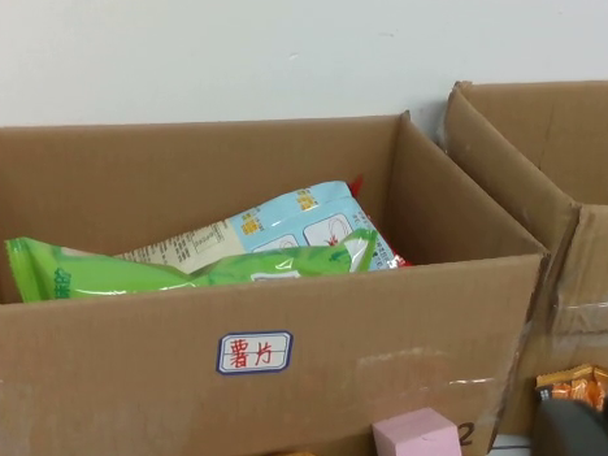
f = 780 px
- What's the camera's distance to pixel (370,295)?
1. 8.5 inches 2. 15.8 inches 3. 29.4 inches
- 2.
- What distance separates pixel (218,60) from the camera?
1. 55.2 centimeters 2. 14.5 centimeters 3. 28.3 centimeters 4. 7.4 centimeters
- 1.
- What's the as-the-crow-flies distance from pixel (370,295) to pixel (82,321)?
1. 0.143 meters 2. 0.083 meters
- 1.
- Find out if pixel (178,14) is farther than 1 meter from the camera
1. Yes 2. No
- 2.
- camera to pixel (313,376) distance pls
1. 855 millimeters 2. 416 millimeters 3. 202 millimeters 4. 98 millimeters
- 2.
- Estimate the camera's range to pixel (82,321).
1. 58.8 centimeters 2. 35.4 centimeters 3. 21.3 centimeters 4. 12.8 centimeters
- 2.
